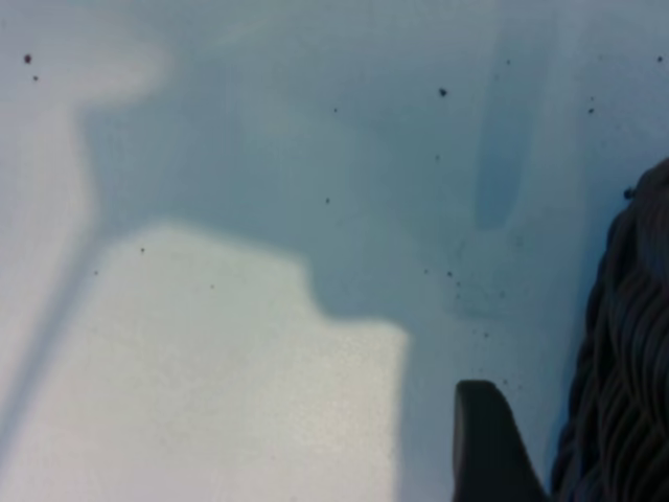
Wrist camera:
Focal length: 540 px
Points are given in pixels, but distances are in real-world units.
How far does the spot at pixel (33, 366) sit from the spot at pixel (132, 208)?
~5.5 cm

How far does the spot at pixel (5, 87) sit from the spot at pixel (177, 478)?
~12.3 cm

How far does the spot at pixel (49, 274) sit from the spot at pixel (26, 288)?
~0.7 cm

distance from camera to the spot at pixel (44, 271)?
~15.3 cm

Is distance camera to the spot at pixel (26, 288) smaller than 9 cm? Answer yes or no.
no

